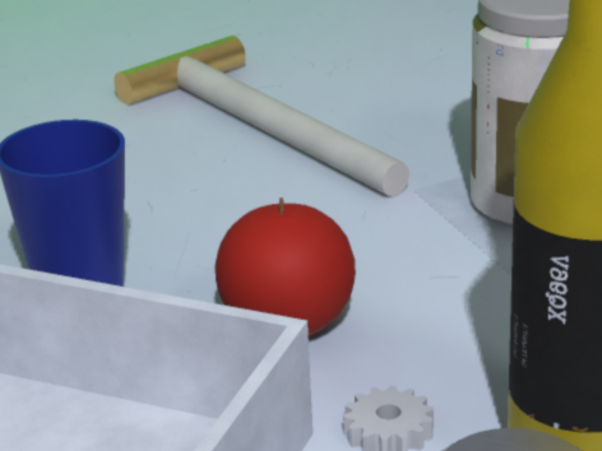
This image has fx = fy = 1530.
**Question:** Please tell me the depth of the hammer at (259, 110) as seen from the camera. A rough figure will do. Write numbers in words.
**Answer:** forty-five inches

**Question:** Quick one: depth of the gear at (388, 422)? A rough figure will do. Write numbers in words.
**Answer:** thirty-two inches

**Question:** what depth is the cup at (70, 204) at
A rough figure will do. Write numbers in words.
**Answer:** thirty-five inches

**Question:** Compare the depth of point (411, 335) and the bottle at (594, 212). Which is farther?
**Answer:** point (411, 335)

**Question:** How far off is point (463, 12) from the hammer at (259, 110)? A rough figure will do. Write numbers in words.
**Answer:** twelve inches

